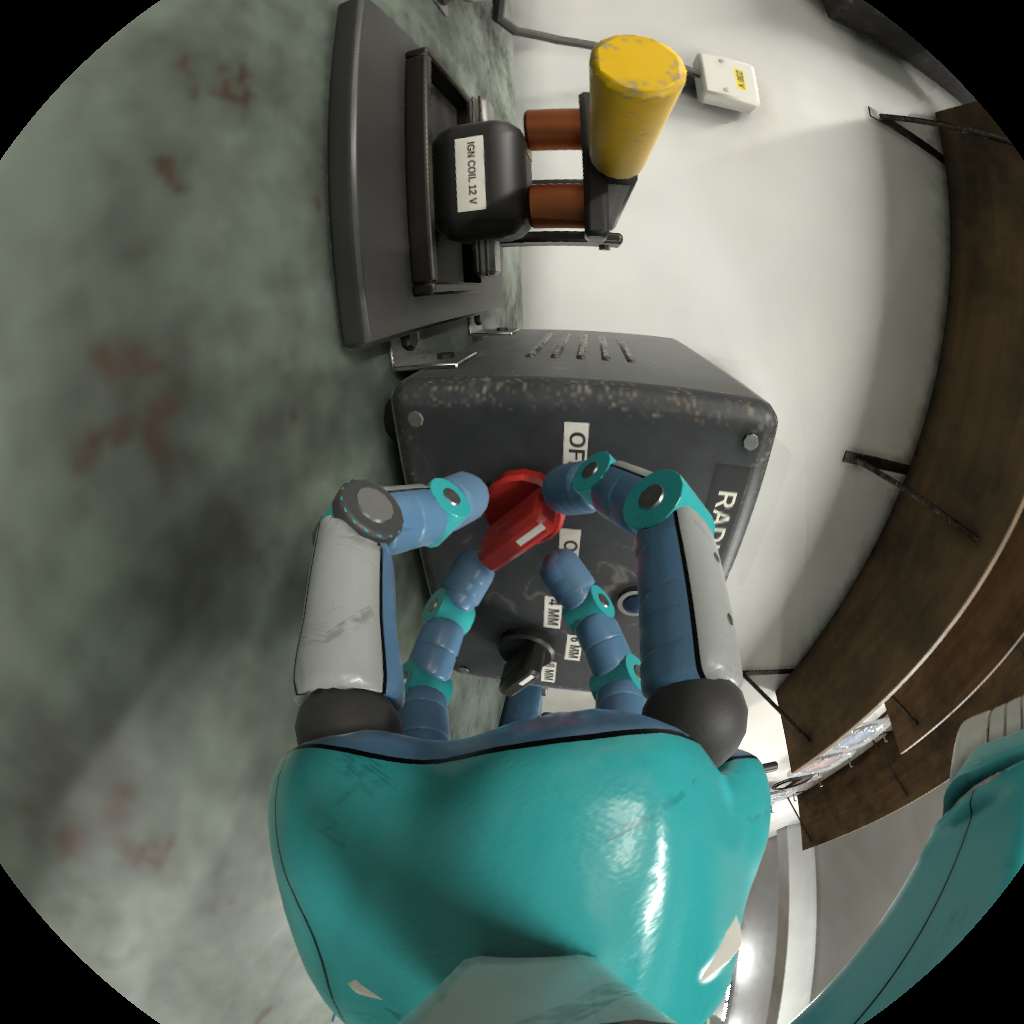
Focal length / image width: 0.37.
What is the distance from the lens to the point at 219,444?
0.07 m

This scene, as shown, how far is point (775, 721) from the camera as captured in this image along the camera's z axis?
32.24 inches

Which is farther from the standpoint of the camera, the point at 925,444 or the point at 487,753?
the point at 925,444

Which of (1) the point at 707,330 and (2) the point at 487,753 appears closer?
(2) the point at 487,753

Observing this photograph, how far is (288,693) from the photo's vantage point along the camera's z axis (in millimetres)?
93

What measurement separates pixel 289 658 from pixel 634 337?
0.26 metres

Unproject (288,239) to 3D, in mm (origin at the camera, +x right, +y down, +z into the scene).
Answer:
(-62, -76, 72)

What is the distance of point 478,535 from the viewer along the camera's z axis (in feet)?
0.50

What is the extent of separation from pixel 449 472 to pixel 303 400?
0.06 meters

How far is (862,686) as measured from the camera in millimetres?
416

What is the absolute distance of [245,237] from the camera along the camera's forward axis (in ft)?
0.19

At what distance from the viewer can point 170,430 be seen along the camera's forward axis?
0.175 ft

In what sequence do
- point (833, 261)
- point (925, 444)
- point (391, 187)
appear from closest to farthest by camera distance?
point (391, 187) < point (833, 261) < point (925, 444)

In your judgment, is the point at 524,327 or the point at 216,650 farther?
the point at 524,327

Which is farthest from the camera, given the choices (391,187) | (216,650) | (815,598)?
(815,598)

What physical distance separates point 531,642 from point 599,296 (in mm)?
397

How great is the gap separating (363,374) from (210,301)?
0.07 m

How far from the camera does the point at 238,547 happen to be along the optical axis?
0.08 m

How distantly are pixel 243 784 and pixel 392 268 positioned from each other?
172 millimetres

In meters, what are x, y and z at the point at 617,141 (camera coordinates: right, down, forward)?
(0.030, -0.107, 0.067)

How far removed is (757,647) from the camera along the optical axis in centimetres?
65.2

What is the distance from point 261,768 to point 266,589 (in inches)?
2.22

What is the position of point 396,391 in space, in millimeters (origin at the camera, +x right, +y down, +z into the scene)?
(-42, -44, 126)
